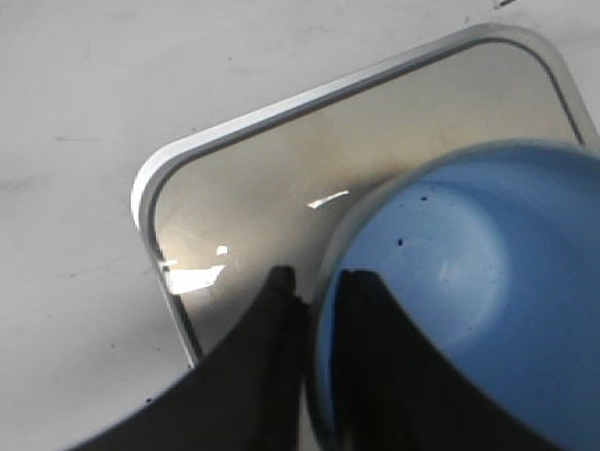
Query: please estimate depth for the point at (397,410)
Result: Approx. 7.1 centimeters
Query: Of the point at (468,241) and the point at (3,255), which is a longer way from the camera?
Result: The point at (3,255)
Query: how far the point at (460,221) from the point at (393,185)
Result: Approx. 2.1 centimeters
